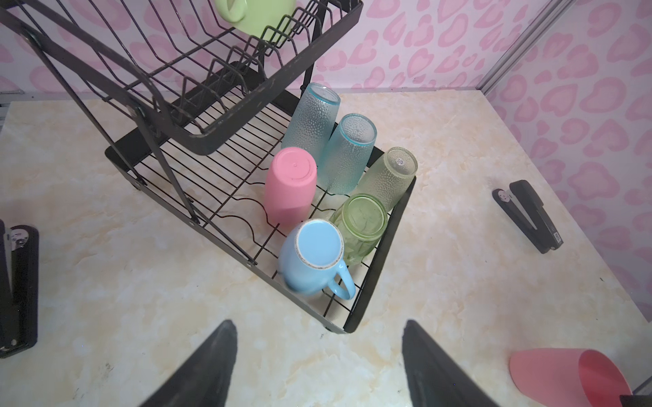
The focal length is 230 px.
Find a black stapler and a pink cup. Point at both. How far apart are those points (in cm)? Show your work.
Black stapler: at (542, 233), depth ≈ 47.6 cm
Pink cup: at (290, 184), depth ≈ 28.5 cm
Gap in the image plane ≈ 51.2 cm
Depth gap = 47.6 - 28.5 = 19.1 cm
Total distance = √(gap in the image plane² + depth gap²) = √(51.2² + 19.1²) = 54.6 cm
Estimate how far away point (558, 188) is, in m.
0.623
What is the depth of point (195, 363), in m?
0.070
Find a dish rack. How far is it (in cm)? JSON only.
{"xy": [200, 147], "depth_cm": 14.9}
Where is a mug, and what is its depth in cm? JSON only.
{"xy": [311, 262], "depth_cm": 24.7}
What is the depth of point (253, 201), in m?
0.381
